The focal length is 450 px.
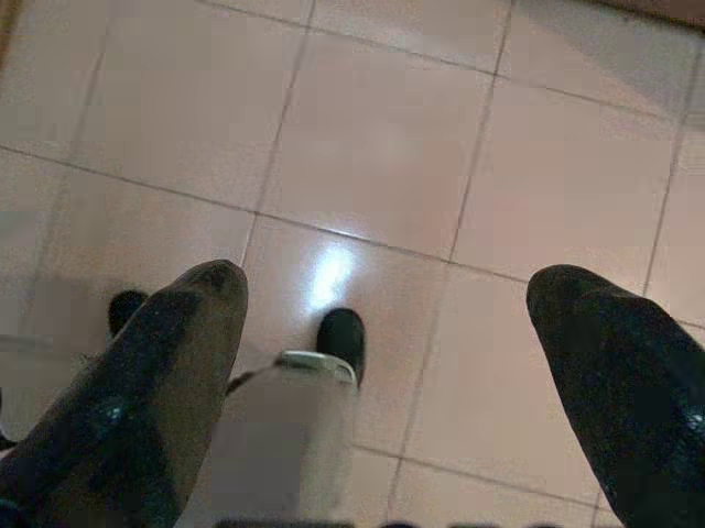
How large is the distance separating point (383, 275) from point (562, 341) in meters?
0.55

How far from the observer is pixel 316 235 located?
2.109 ft

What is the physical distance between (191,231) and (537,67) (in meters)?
0.57

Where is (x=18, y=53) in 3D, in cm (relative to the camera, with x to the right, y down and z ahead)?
(-50.2, -30.7, 65.5)

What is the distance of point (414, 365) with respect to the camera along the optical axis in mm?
633

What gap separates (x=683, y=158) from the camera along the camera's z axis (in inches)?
25.90

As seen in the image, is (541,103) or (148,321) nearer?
(148,321)

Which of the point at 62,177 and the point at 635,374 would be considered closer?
the point at 635,374

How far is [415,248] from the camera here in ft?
2.10

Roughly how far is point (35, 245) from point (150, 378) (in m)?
0.72

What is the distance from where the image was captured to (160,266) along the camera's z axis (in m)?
0.64

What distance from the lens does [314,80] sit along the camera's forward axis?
2.147ft

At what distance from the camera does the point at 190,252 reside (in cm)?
63.9

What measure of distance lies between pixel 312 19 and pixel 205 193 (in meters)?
0.31

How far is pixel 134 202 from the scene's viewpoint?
642 mm

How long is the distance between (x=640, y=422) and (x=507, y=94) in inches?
26.61

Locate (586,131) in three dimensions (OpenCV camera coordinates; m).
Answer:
(0.349, -0.191, 0.656)

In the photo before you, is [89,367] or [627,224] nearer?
[89,367]

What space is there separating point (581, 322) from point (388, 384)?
57.8cm

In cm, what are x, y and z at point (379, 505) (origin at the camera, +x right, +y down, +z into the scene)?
(3.7, 35.3, 62.6)

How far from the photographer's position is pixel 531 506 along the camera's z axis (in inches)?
24.54
